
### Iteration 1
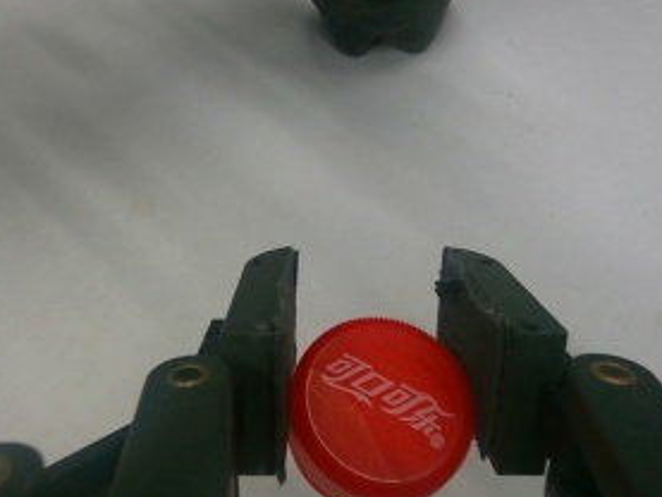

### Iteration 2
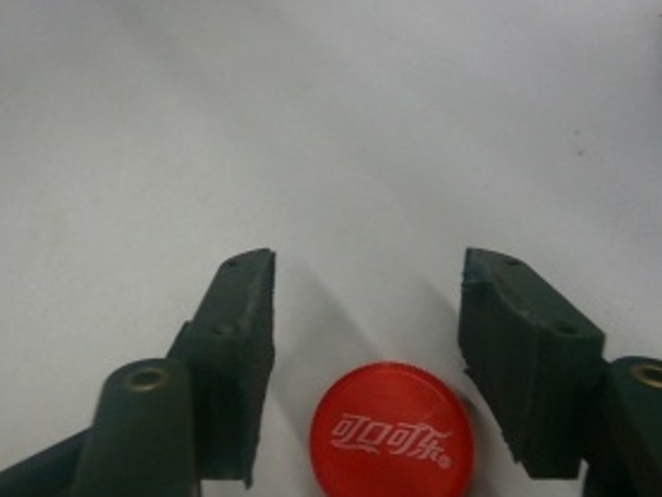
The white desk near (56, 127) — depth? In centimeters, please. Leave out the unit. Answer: 15.4
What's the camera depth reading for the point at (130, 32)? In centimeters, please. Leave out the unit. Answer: 16.9
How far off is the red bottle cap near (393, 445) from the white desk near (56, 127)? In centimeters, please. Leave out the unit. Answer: 13.6
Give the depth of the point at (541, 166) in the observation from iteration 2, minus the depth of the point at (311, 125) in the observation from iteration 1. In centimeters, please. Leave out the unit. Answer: -7.7
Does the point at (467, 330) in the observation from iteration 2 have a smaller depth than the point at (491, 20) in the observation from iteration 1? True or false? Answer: True.
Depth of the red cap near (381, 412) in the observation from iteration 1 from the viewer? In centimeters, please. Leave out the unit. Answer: 6.9
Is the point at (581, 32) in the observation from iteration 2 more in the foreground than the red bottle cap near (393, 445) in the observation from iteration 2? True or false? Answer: False.
